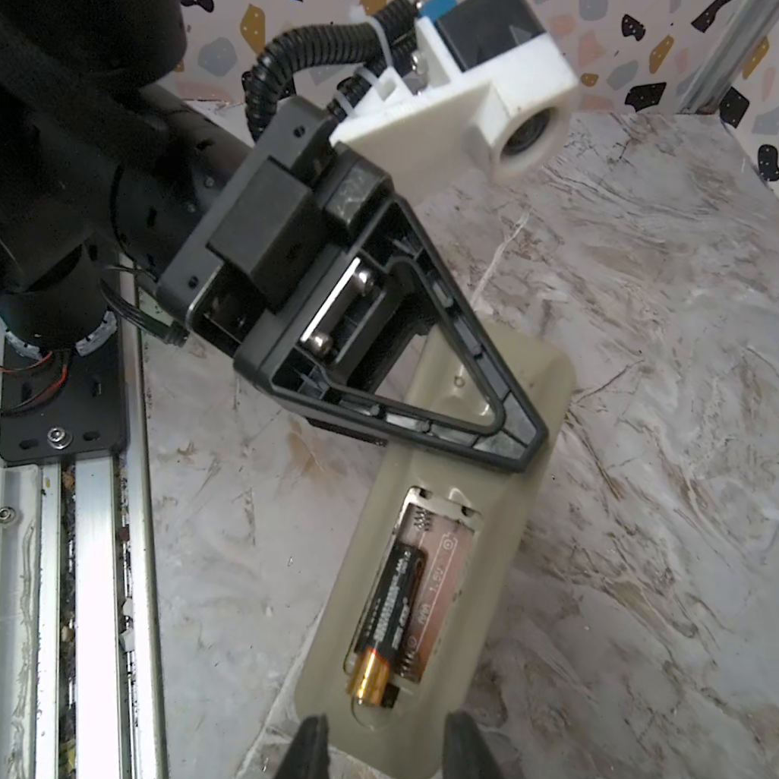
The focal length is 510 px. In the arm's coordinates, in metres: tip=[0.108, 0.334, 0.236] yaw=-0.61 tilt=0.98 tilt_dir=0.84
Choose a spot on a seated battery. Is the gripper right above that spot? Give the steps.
Seated battery: at (389, 614)
Where the gripper would land: (345, 743)
Offset right in the image ≈ 0.010 m
Offset up in the image ≈ 0.030 m
Image right, in the arm's axes = (cos(yaw), sin(yaw)) = (cos(-0.61), sin(-0.61)) = (0.820, -0.573)
Image up, in the arm's axes = (-sin(yaw), cos(yaw)) = (0.573, 0.820)
Move = offset right · image right + offset up · image up = 0.010 · (0.820, -0.573) + 0.030 · (0.573, 0.820) = (0.025, 0.019) m
Goal = tip + move = (0.108, 0.334) + (0.025, 0.019) = (0.133, 0.353) m
Distance to move = √(0.025² + 0.019²) = 0.031 m
Lined up (within 0.02 m)? 0.031 ≥ 0.02, so no
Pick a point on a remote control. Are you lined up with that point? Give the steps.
Remote control: at (538, 376)
Where the gripper would land: (345, 743)
Offset right in the image ≈ 0.052 m
Offset up in the image ≈ 0.091 m
Image right, in the arm's axes = (cos(yaw), sin(yaw)) = (cos(-0.61), sin(-0.61)) = (0.820, -0.573)
Image up, in the arm's axes = (-sin(yaw), cos(yaw)) = (0.573, 0.820)
Move = offset right · image right + offset up · image up = 0.052 · (0.820, -0.573) + 0.091 · (0.573, 0.820) = (0.095, 0.045) m
Goal = tip + move = (0.108, 0.334) + (0.095, 0.045) = (0.203, 0.379) m
Distance to move = √(0.095² + 0.045²) = 0.105 m
Lined up (within 0.02 m)? 0.105 ≥ 0.02, so no
